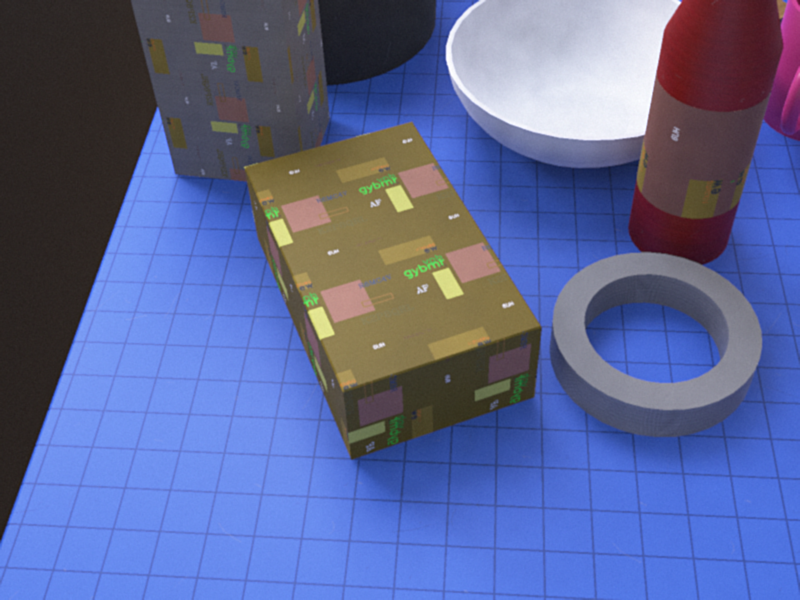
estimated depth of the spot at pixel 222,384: 57.5 cm
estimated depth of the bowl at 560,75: 74.0 cm
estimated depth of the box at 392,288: 53.8 cm
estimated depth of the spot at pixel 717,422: 54.7 cm
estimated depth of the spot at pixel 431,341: 51.4 cm
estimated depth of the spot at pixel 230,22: 59.3 cm
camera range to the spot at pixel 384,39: 73.6 cm
